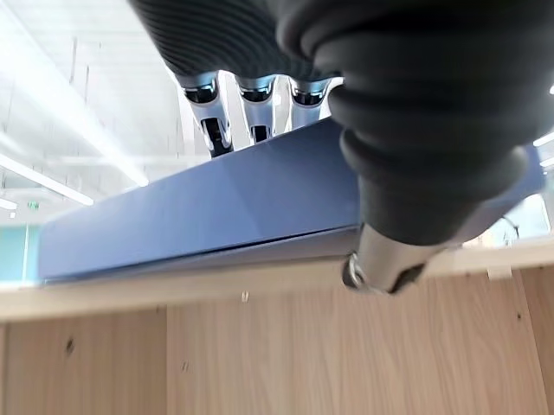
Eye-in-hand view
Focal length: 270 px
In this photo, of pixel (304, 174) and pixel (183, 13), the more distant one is pixel (304, 174).
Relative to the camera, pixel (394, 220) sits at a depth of three inches.
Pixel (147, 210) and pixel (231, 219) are two inches apart.
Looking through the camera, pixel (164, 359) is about eighteen inches away.
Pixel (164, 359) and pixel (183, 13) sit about twenty inches from each other.
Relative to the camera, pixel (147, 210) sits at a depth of five inches.
